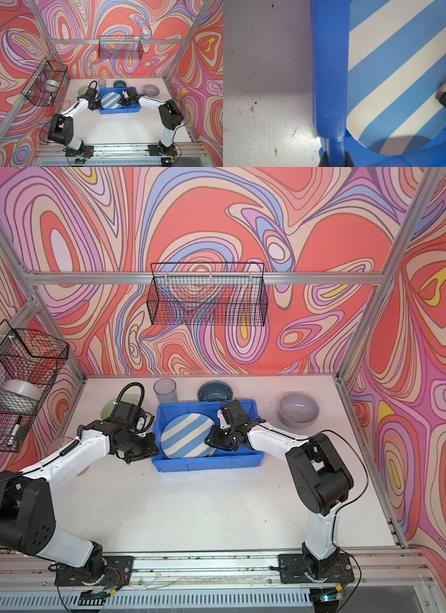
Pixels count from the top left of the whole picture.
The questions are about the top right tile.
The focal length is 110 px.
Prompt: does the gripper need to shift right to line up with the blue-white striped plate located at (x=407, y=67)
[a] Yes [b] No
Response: [a] Yes

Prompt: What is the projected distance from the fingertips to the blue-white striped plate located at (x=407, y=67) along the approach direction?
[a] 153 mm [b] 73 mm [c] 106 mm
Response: [b] 73 mm

